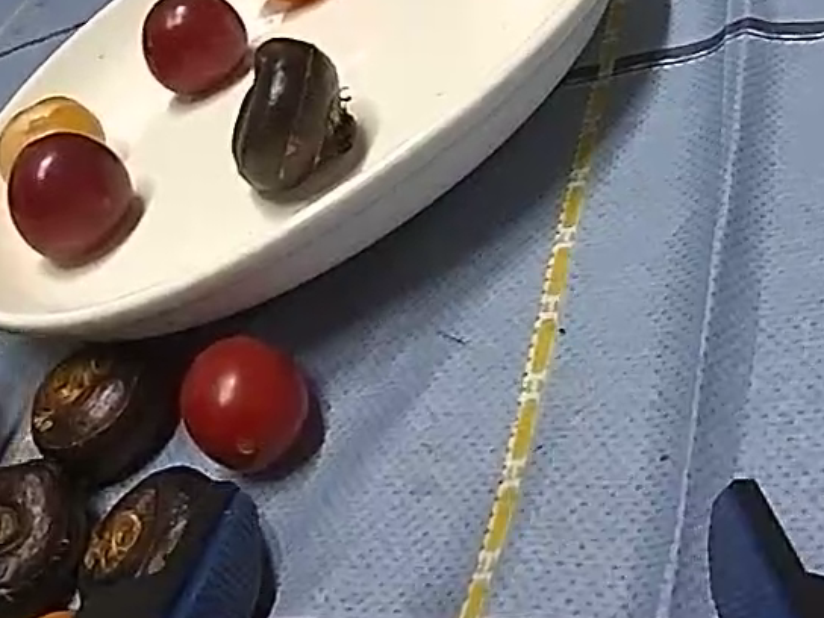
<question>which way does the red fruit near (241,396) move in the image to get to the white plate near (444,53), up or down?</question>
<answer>Up.</answer>
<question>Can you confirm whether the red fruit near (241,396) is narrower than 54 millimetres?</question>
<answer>Yes.</answer>
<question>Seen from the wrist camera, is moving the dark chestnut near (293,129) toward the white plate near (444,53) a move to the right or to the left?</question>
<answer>Right.</answer>
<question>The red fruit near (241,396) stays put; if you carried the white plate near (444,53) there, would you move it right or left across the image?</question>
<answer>Left.</answer>
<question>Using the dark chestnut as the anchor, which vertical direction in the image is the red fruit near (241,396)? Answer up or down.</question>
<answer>Down.</answer>
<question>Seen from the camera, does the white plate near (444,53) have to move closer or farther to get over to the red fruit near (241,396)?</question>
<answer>Closer.</answer>
